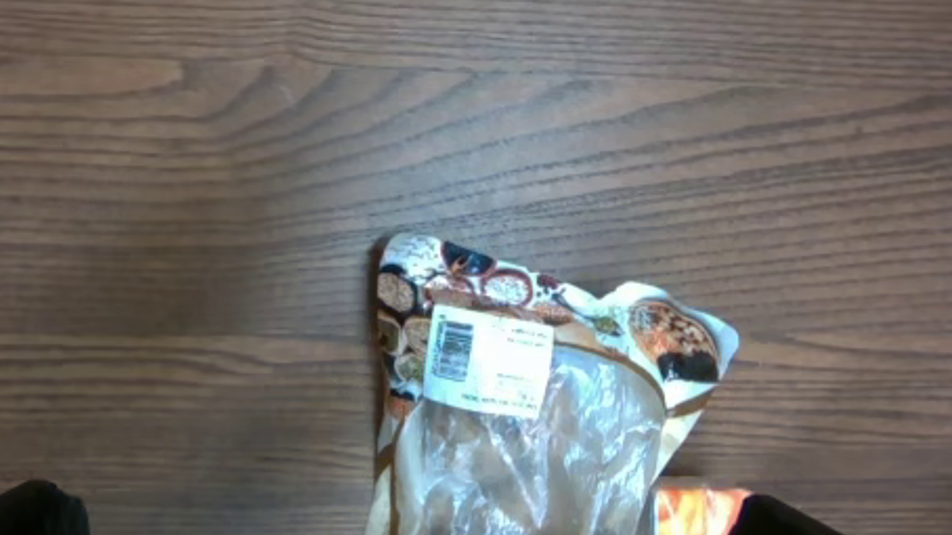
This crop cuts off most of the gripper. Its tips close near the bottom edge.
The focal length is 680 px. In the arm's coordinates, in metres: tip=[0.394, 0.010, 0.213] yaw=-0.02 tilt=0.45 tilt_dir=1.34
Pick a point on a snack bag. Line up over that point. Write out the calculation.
Snack bag: at (550, 378)
Spot straight below the gripper: (352, 349)
Error right in the picture: about 0.078 m
Error up in the picture: about -0.006 m
Picture right, in the arm's axes = (cos(yaw), sin(yaw)) = (cos(-0.02), sin(-0.02)) = (1.000, -0.020)
Picture up, in the arm's axes = (-sin(yaw), cos(yaw)) = (0.020, 1.000)
Move = error right * picture right + error up * picture up = 0.078 * (1.000, -0.020) + (-0.006) * (0.020, 1.000) = (0.078, -0.008) m
Target = tip + move = (0.394, 0.010) + (0.078, -0.008) = (0.472, 0.002) m
Distance to move = sqrt(0.078^2 + (-0.008)^2) = 0.078 m
Already lined up (within 0.02 m)? 0.078 >= 0.02, so no
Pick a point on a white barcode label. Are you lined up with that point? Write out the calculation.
White barcode label: at (489, 351)
Spot straight below the gripper: (352, 349)
Error right in the picture: about 0.053 m
Error up in the picture: about 0.005 m
Picture right, in the arm's axes = (cos(yaw), sin(yaw)) = (cos(-0.02), sin(-0.02)) = (1.000, -0.020)
Picture up, in the arm's axes = (-sin(yaw), cos(yaw)) = (0.020, 1.000)
Move = error right * picture right + error up * picture up = 0.053 * (1.000, -0.020) + 0.005 * (0.020, 1.000) = (0.053, 0.004) m
Target = tip + move = (0.394, 0.010) + (0.053, 0.004) = (0.447, 0.014) m
Distance to move = sqrt(0.053^2 + 0.004^2) = 0.053 m
Lined up (within 0.02 m)? 0.053 >= 0.02, so no
